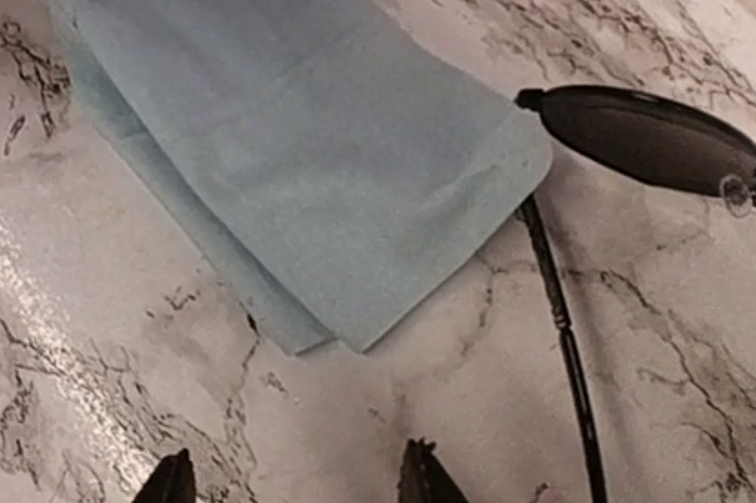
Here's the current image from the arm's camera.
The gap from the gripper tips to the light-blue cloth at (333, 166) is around 0.079 m.
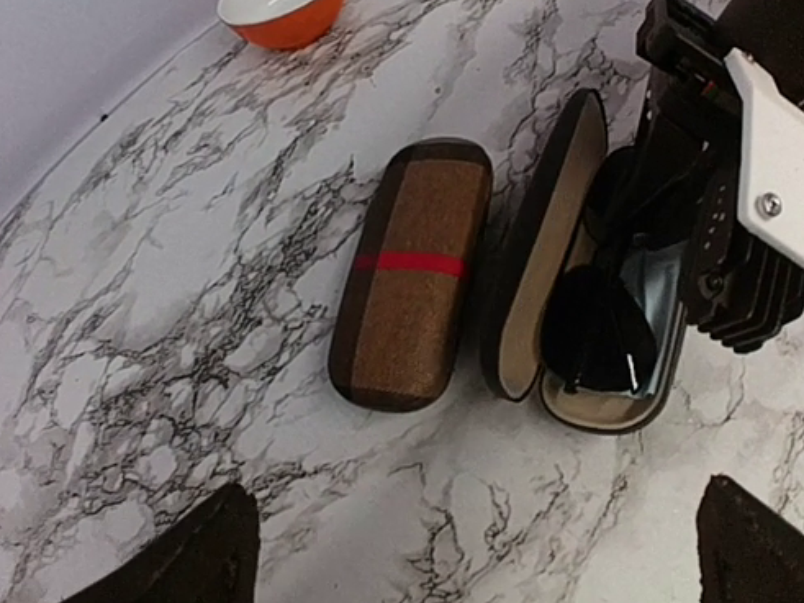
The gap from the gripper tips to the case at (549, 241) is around 0.155 m.
